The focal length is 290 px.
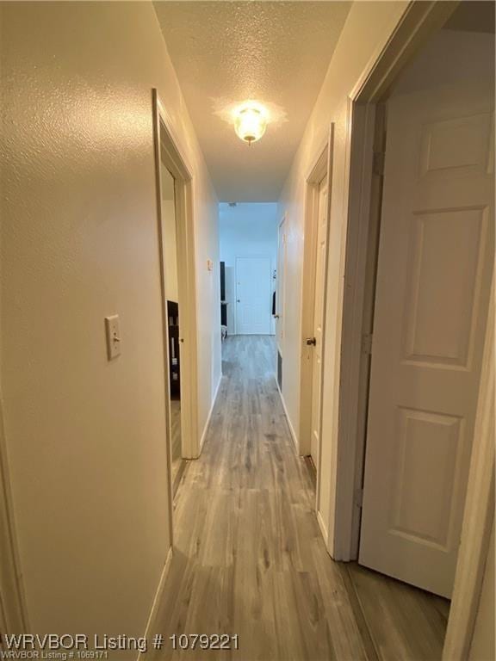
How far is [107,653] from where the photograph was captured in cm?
82

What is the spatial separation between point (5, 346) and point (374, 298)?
1219mm

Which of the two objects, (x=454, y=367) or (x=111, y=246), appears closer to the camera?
(x=111, y=246)

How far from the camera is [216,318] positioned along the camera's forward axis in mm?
3566

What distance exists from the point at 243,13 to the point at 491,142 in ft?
3.47

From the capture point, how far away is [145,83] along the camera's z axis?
1089mm

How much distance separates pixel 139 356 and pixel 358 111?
1267 mm

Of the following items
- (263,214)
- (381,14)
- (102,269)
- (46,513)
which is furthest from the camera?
(263,214)

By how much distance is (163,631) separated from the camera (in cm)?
115

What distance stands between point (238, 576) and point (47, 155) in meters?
1.73

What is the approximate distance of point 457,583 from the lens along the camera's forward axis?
0.87m

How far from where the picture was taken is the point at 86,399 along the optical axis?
0.72 meters

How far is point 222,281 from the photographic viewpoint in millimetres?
7168

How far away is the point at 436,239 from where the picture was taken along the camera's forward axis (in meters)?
1.11

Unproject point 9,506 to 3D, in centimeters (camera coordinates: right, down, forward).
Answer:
(-39, 29, 48)

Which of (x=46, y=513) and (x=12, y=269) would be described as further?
(x=46, y=513)

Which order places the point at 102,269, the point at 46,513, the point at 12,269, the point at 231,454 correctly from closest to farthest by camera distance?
1. the point at 12,269
2. the point at 46,513
3. the point at 102,269
4. the point at 231,454

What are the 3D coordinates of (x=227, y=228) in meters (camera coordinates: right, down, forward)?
(-0.46, -2.30, 6.61)

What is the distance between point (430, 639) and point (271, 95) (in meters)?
2.67

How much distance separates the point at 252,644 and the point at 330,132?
7.25ft

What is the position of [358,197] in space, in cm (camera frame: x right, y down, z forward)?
(45, -54, 119)

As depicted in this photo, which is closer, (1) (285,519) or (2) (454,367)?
(2) (454,367)

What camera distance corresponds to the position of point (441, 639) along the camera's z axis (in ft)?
3.70
